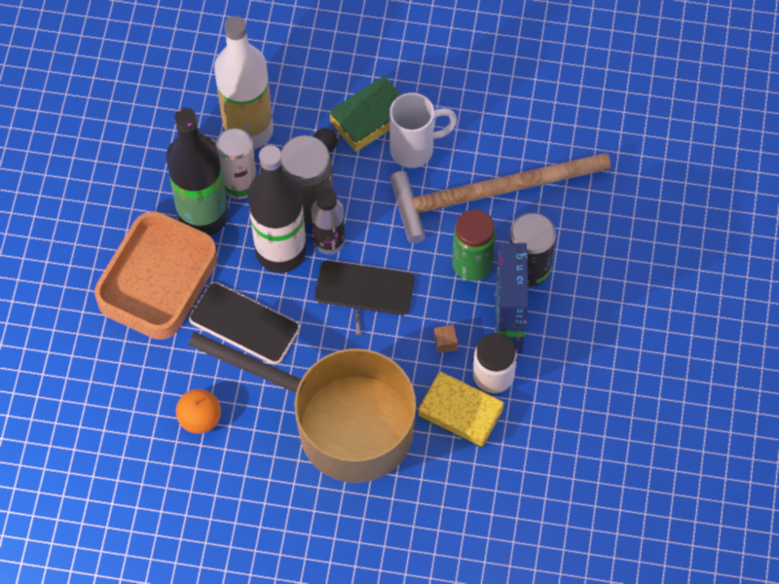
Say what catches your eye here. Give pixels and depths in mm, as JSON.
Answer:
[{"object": "hammer", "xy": [483, 190], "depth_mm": 3299}, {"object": "block", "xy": [445, 339], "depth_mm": 3192}]

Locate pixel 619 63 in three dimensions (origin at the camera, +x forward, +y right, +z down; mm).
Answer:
(3417, 358, -355)

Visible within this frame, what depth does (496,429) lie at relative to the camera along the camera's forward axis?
3.165 m

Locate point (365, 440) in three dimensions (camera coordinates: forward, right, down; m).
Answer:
(3.155, -0.034, 0.213)

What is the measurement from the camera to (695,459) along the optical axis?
123.78 inches

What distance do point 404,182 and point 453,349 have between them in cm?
27.5

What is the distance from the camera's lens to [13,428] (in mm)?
3169

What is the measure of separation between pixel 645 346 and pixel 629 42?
516 millimetres

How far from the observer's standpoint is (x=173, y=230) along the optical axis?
3.286m

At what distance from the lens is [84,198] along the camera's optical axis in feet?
10.906

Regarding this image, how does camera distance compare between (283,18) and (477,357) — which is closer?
(477,357)

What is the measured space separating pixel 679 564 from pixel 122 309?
892 millimetres

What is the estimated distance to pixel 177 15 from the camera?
11.346ft

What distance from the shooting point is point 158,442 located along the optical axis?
3.159m

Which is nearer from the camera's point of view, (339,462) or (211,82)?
(339,462)

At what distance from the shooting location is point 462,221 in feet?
10.368

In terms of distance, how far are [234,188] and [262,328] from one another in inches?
8.77
